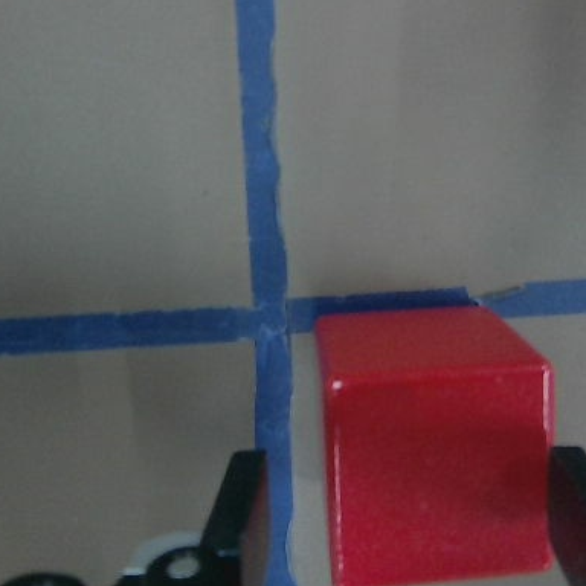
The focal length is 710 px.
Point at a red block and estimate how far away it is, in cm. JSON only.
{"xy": [435, 394], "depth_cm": 14.8}
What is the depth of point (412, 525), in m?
0.151
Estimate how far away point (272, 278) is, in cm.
19.1
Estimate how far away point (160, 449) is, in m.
0.194
